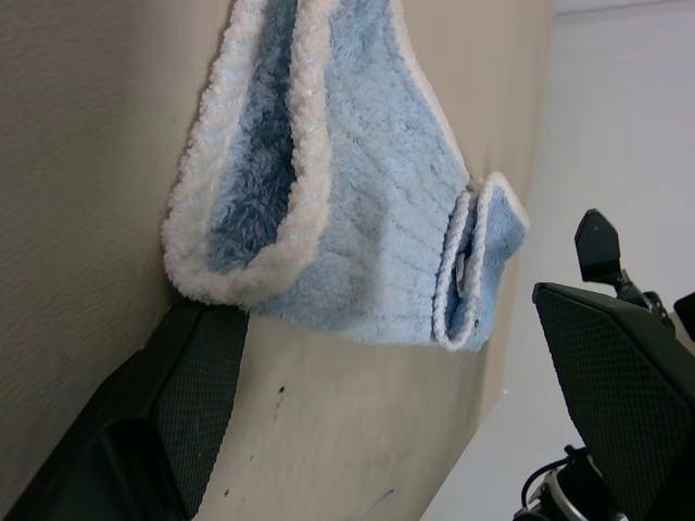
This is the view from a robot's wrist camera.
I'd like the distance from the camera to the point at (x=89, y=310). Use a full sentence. The distance from the camera to the point at (x=89, y=310) comes out to 7.1 cm.
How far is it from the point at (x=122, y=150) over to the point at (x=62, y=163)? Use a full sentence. The segment joining the point at (x=122, y=150) and the point at (x=62, y=163) has a length of 1.0 cm.
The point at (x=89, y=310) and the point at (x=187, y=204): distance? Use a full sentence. The direct distance between the point at (x=89, y=310) and the point at (x=187, y=204) works out to 2.5 cm.
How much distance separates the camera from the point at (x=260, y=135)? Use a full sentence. Looking through the camera, the point at (x=260, y=135) is about 8.9 cm away.
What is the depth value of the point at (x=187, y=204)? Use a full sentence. The camera sees the point at (x=187, y=204) at a depth of 8.1 cm.
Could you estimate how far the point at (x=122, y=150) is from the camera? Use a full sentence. The point at (x=122, y=150) sits 7.2 cm from the camera.
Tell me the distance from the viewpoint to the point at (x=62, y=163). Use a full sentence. In this image, the depth of the point at (x=62, y=163) is roughly 6.5 cm.
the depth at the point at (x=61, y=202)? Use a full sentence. The image puts the point at (x=61, y=202) at a depth of 6.6 cm.
